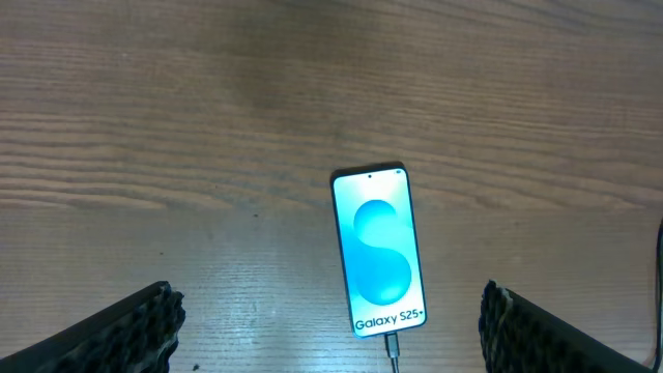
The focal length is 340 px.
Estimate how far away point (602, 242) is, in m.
0.37
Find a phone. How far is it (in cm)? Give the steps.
Position in the image: (376, 231)
Endpoints: (367, 166), (390, 330)
Apparent size = sqrt((390 - 367)**2 + (330 - 166)**2) = 166 px
True size ~ 15.9 cm
Depth = focal length * true size / apparent size = 340 * 15.9 / 166 = 32.6 cm
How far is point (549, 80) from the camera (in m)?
0.36
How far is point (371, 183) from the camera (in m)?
0.32
